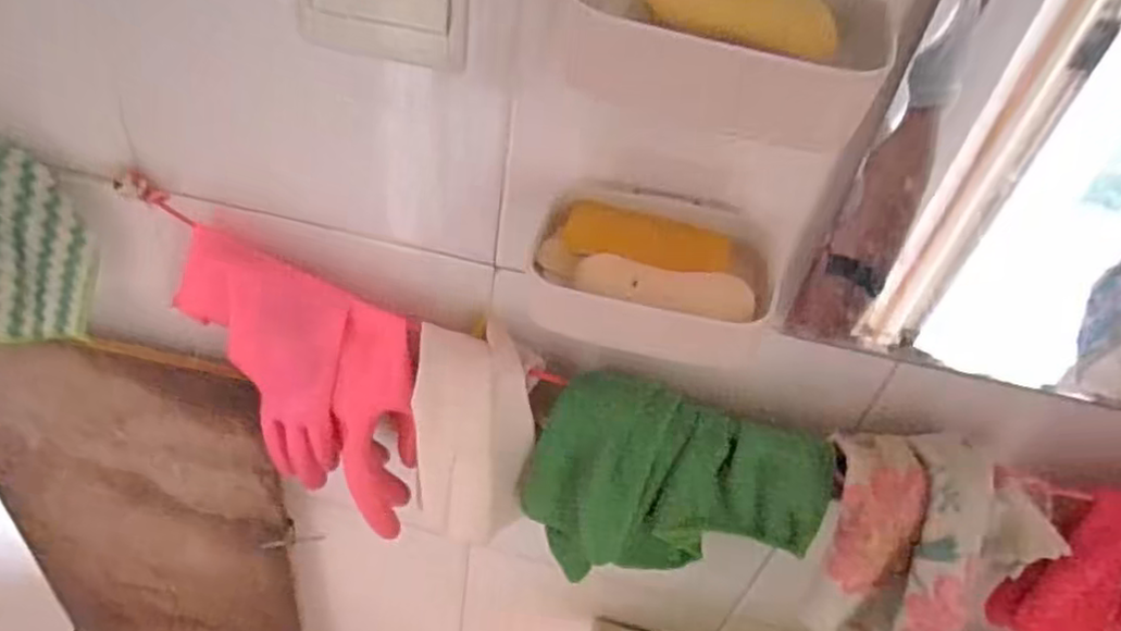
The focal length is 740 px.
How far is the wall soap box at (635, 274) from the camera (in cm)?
38.2
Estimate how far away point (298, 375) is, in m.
0.501
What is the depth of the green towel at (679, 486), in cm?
48.8
